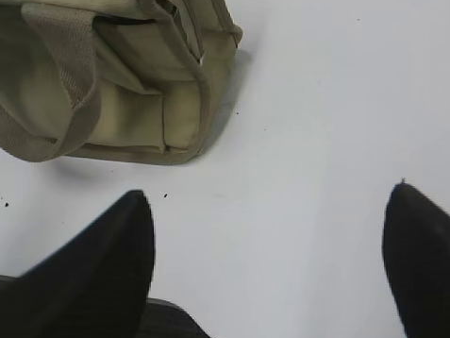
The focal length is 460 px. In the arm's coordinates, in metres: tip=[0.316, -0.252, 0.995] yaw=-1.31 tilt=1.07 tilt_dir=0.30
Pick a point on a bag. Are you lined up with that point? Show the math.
Bag: pixel (102, 42)
Spot straight below the gripper: below the image
Gap right in the image ~ -0.113 m
Gap up in the image ~ 0.177 m
Image right, in the arm's axes = (cos(yaw), sin(yaw)) = (cos(-1.31), sin(-1.31)) = (0.258, -0.966)
Image up, in the arm's axes = (-sin(yaw), cos(yaw)) = (0.966, 0.258)
Move = gap right * image right + gap up * image up = -0.113 * (0.258, -0.966) + 0.177 * (0.966, 0.258) = (0.142, 0.155) m
Target = tip + move = (0.316, -0.252) + (0.142, 0.155) = (0.458, -0.097) m
Length of the move = sqrt(0.142**2 + 0.155**2) = 0.210 m
Lined up (within 0.02 m)? 0.210 >= 0.02, so no
